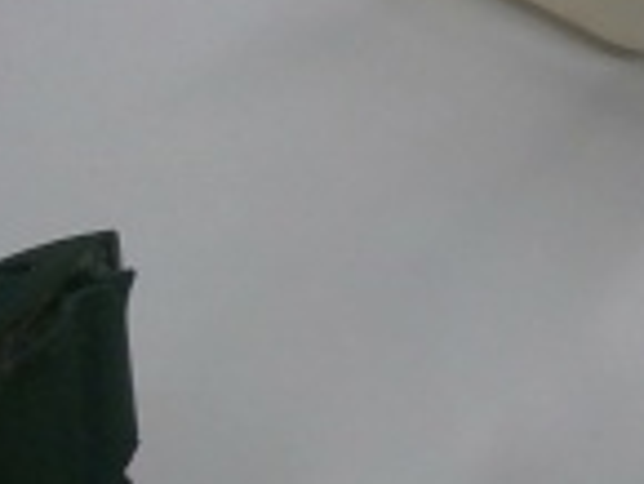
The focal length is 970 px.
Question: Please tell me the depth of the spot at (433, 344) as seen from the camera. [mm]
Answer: around 233mm

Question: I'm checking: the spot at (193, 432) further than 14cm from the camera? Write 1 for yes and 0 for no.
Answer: 1

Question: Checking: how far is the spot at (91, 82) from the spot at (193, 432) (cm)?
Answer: around 12.0cm

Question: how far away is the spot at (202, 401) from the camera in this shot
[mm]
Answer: around 215mm

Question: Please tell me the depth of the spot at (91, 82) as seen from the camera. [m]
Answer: around 0.284m

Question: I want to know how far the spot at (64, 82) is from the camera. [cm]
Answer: around 28.3cm

